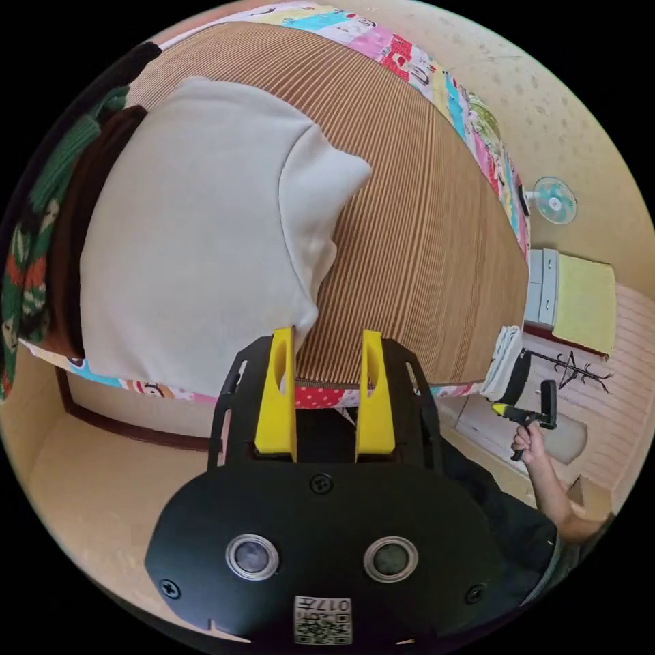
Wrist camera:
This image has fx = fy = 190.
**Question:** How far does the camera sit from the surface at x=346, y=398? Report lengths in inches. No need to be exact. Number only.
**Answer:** 15

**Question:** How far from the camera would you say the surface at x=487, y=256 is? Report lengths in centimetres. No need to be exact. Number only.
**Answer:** 57

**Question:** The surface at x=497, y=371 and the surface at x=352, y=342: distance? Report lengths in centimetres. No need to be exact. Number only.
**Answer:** 96

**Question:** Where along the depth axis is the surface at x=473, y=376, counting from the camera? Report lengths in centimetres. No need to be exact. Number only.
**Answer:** 70

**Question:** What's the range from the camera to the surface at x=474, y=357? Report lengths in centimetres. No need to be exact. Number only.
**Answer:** 66

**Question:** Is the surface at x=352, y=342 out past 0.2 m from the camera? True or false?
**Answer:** true

